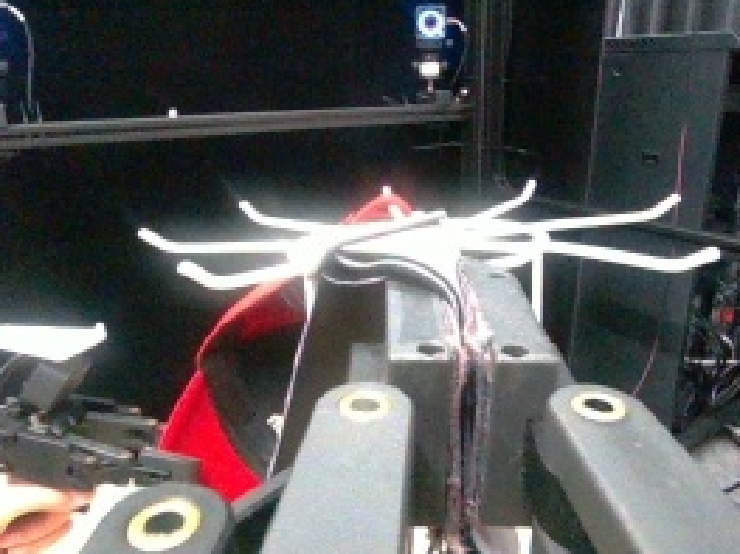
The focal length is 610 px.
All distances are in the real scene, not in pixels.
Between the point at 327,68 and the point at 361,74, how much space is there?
9.1 centimetres

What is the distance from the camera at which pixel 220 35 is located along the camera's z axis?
4.053ft

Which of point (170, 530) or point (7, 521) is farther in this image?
point (7, 521)

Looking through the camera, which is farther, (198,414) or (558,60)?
(558,60)

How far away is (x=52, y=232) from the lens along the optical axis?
1.155 m

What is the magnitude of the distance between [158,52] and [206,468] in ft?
3.171

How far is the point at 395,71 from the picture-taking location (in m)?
1.479

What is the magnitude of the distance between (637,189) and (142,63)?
1237 millimetres

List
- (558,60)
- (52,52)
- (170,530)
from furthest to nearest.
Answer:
(558,60), (52,52), (170,530)

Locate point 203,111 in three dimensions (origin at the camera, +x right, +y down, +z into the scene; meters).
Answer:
(-0.336, -0.337, 1.252)

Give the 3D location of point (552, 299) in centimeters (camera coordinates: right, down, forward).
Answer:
(54.6, 6.7, 181.0)

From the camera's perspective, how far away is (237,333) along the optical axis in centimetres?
42.0

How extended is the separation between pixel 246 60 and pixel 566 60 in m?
0.930

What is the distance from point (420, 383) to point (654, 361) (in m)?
1.711

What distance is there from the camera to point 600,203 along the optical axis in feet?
5.584

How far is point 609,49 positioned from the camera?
1.620m

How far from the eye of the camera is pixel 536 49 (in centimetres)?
167.5

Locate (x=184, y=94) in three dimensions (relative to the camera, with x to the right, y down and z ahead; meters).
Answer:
(-0.367, -0.363, 1.223)

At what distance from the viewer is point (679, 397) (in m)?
1.628

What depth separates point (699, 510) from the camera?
0.058 m

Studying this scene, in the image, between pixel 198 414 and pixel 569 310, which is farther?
pixel 569 310

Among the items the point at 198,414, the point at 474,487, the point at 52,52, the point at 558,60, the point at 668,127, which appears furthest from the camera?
the point at 558,60

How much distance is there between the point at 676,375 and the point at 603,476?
5.611ft
